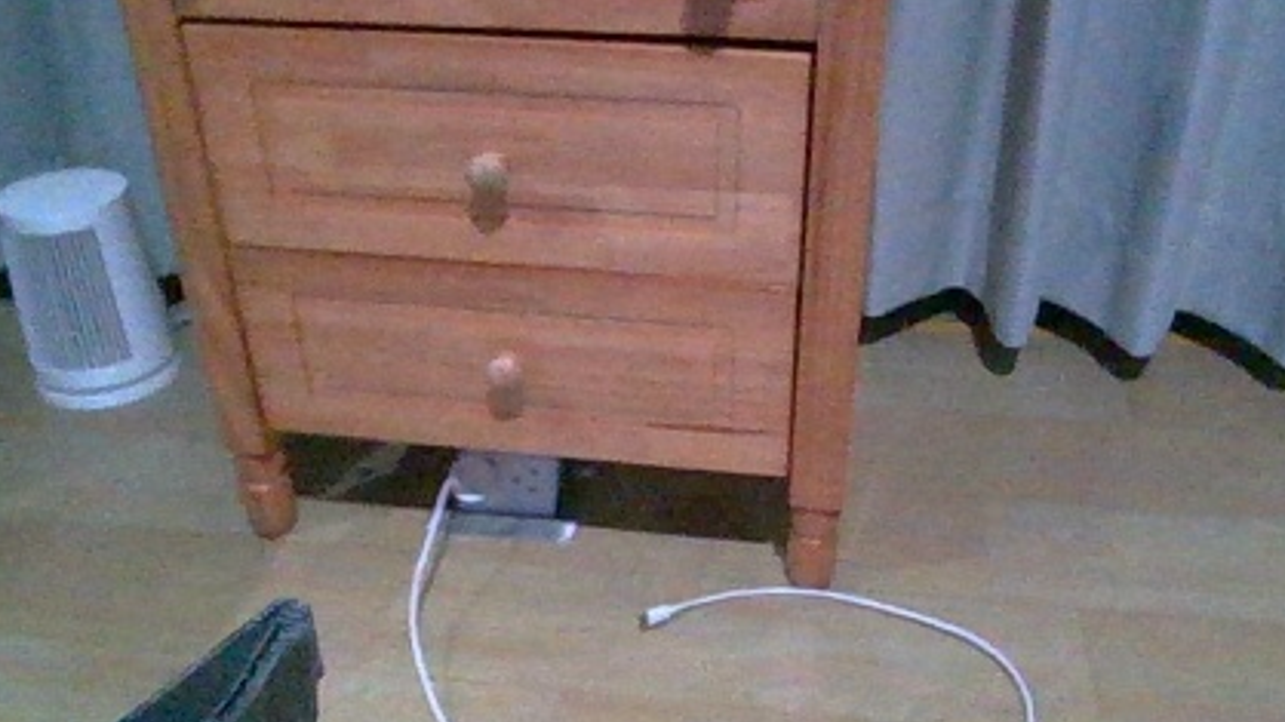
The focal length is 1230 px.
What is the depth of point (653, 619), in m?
0.86
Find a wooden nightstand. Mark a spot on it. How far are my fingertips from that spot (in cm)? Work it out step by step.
Where the fingertips would meet: pixel (804, 648), depth ~ 10.0 cm
Wooden nightstand: pixel (511, 96), depth ~ 70.5 cm
Forward = object depth - fingertip depth = 70.5 - 10.0 = 60.5 cm
Right of the fingertips ~ -12.1 cm
Down from the fingertips ~ -18.2 cm
Distance = sqrt(forward**2 + right**2 + down**2) = sqrt(60.5**2 + (-12.1)**2 + (-18.2)**2) = 64.3 cm
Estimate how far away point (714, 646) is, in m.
0.85
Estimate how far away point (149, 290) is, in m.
1.09
